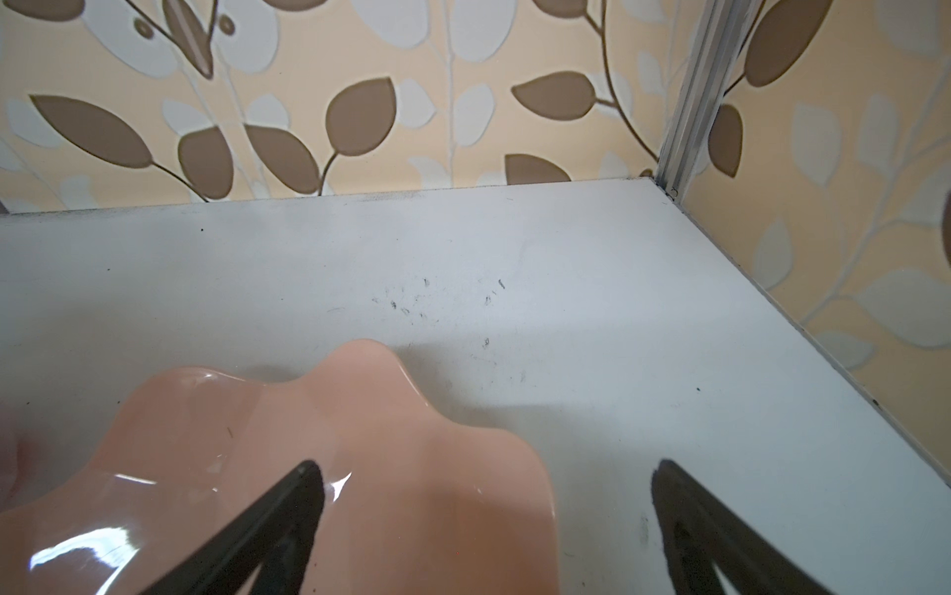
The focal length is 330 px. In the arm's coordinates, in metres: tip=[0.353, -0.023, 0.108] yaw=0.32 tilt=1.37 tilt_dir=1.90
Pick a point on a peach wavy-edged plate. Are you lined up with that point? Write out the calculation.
Peach wavy-edged plate: at (437, 519)
Going straight down, the gripper lands at: (489, 586)
Offset right in the picture ≈ -0.027 m
Offset up in the picture ≈ 0.025 m
Picture right, in the arm's axes = (cos(yaw), sin(yaw)) = (cos(0.32), sin(0.32)) = (0.949, 0.315)
Picture up, in the arm's axes = (-sin(yaw), cos(yaw)) = (-0.315, 0.949)
Move = offset right × picture right + offset up × picture up = -0.027 × (0.949, 0.315) + 0.025 × (-0.315, 0.949) = (-0.033, 0.015) m
Goal = tip + move = (0.353, -0.023) + (-0.033, 0.015) = (0.320, -0.008) m
Distance to move = √((-0.033)² + 0.015²) = 0.036 m
Lined up (within 0.02 m)? 0.036 ≥ 0.02, so no
